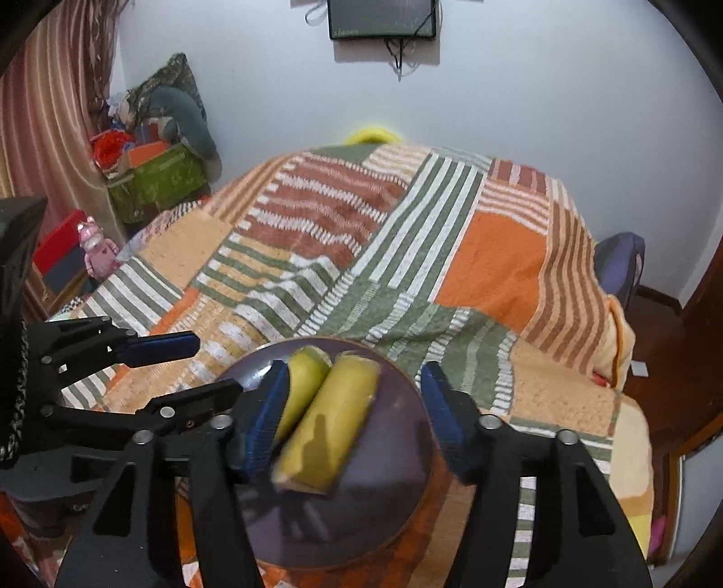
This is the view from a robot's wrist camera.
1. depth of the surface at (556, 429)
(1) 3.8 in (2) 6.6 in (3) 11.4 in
(2) 6.6 in
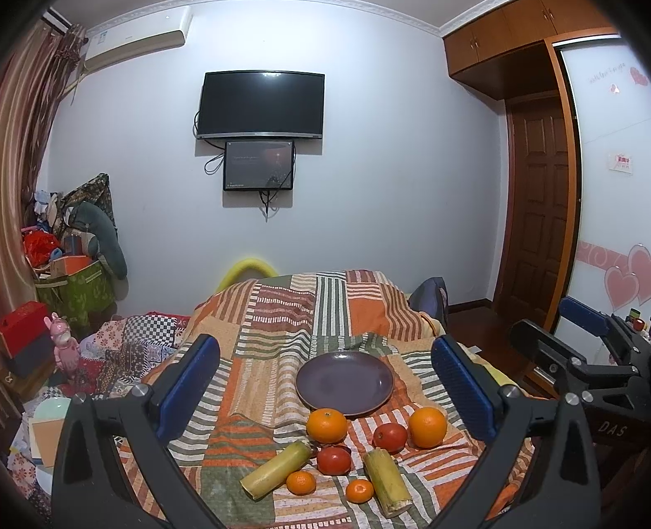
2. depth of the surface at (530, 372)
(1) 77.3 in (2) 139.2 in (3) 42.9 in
(3) 42.9 in
